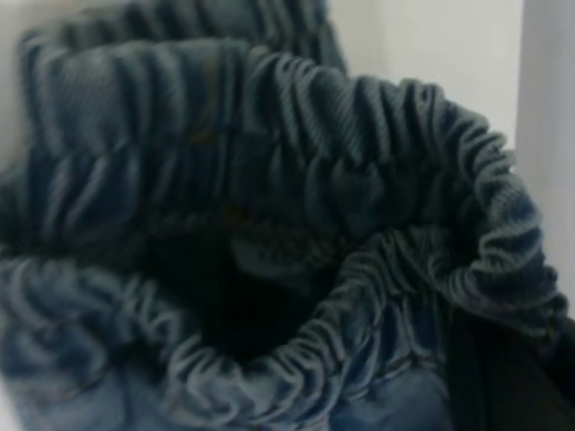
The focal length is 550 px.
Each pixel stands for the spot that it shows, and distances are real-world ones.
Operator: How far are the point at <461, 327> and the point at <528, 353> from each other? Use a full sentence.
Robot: The distance separating the point at <461, 327> and the point at <528, 353> is roughly 1.7 cm.
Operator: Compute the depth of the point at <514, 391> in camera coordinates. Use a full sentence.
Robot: The range from the camera to the point at <514, 391> is 9.2 cm.
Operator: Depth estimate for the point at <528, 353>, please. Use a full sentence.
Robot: The estimated depth of the point at <528, 353> from the camera is 10.4 cm.
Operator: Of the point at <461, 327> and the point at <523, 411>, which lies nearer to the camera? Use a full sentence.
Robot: Of the point at <461, 327> and the point at <523, 411>, nearest the camera position is the point at <523, 411>.
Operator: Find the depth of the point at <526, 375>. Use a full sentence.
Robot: In this image, the depth of the point at <526, 375> is roughly 9.7 cm.
